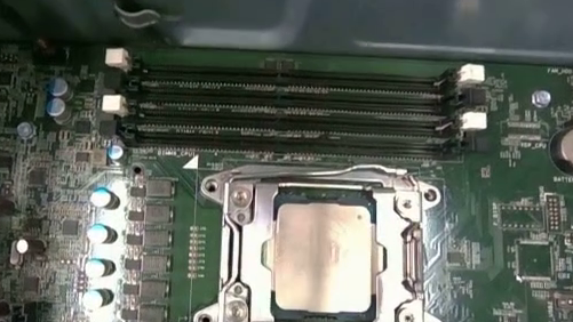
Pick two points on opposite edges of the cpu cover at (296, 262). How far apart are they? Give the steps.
Physical size ≈ 8.2 cm
Opposite edges: (220, 263), (422, 261)
Size in the image = √((422 − 220)² + (263 − 261)²) = 202 px
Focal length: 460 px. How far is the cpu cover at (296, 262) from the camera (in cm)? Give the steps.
Distance from the camera = focal length × physical size / size in the image = 460 × 8.2 / 202 = 18.7 cm
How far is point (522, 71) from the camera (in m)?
0.204
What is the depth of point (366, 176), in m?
0.193
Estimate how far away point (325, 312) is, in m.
0.179
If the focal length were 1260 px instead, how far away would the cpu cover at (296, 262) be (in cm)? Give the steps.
Distance from the camera = focal length × physical size / size in the image = 1260 × 8.2 / 202 = 51.1 cm
